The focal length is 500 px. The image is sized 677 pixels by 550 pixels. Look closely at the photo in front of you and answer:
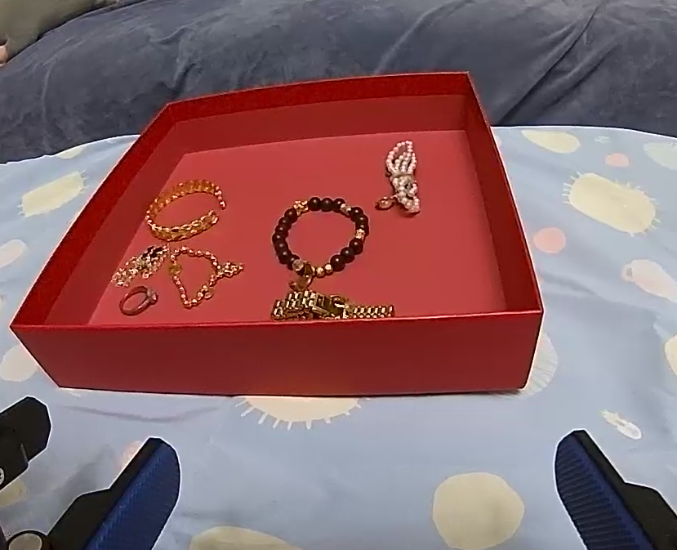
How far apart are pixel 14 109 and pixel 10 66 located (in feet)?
0.414

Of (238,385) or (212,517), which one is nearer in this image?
(212,517)

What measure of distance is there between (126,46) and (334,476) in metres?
0.921

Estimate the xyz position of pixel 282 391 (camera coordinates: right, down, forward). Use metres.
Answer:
(-0.025, 0.050, 0.215)

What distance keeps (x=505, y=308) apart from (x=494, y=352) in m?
0.057

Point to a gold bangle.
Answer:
(185, 210)

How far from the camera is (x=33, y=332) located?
0.205m

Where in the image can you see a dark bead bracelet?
[322,239]

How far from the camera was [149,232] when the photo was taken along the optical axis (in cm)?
33.1

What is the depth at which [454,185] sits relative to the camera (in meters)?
0.319

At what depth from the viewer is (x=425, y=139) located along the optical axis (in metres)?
0.367

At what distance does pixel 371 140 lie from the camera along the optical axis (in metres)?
0.375

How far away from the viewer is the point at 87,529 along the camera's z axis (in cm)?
7.4

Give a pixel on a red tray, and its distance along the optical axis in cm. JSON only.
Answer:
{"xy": [280, 356], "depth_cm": 19.8}

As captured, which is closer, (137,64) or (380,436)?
(380,436)

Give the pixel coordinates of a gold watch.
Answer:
[329,306]

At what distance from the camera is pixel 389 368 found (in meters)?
0.197

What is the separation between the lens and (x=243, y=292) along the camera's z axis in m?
0.275

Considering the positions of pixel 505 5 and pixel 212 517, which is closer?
pixel 212 517

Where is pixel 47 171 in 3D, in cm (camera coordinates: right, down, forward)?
(-28.5, -10.3, 42.7)

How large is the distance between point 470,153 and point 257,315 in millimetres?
195

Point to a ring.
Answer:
(139,301)
